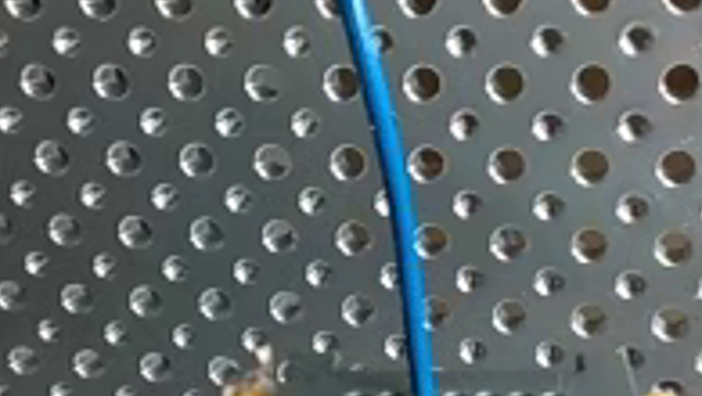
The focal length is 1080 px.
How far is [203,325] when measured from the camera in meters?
0.297

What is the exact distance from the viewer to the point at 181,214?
0.946 ft

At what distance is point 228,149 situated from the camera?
27.9 centimetres

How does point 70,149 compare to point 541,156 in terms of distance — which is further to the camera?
point 70,149

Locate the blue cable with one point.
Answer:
(387, 127)

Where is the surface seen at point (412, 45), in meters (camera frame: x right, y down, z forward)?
(0.015, -0.036, 0.258)

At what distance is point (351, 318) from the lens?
28.6 cm

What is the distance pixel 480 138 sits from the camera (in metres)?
0.260

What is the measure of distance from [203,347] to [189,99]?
0.227ft

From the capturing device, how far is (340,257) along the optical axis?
0.280 meters

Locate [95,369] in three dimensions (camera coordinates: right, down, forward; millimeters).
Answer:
(-73, 49, 314)

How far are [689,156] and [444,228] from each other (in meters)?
0.062

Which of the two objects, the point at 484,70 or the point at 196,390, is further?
the point at 196,390

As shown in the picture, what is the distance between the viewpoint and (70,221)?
0.990 ft

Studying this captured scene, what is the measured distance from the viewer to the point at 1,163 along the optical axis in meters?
0.298

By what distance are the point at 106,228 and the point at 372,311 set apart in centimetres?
7.5

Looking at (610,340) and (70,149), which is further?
(70,149)

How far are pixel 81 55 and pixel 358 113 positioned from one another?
7.2cm
